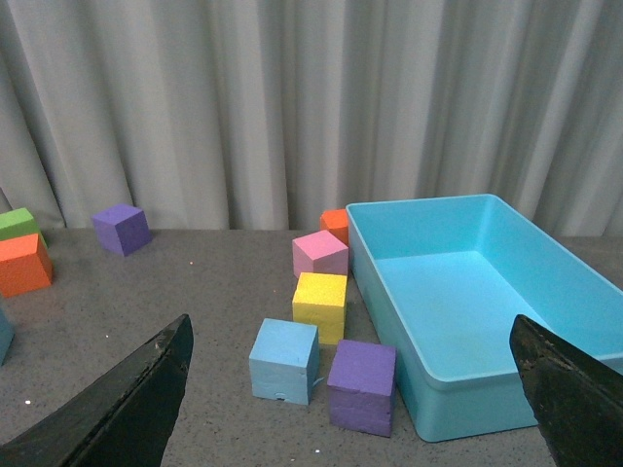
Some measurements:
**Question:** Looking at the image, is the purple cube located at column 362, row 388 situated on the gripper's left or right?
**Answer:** right

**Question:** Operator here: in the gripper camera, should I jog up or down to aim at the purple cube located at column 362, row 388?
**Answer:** down

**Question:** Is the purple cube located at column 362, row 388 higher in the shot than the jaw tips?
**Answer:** no

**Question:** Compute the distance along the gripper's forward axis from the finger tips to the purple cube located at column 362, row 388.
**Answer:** around 15.4 centimeters

